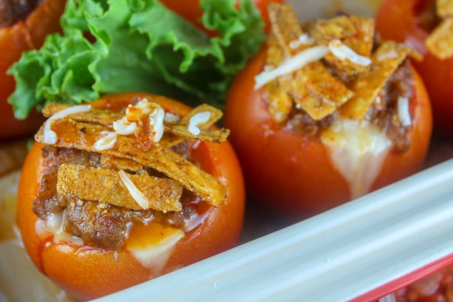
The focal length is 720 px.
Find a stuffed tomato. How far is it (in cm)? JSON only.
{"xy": [326, 114], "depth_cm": 22.9}
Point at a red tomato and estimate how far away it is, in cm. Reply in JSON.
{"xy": [301, 155], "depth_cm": 23.9}
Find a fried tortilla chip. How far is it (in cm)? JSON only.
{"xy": [139, 155], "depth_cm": 20.6}
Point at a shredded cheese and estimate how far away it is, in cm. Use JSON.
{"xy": [291, 64], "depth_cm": 23.7}
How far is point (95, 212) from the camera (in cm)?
20.4
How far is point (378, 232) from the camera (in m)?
0.195
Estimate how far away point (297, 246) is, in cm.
19.3
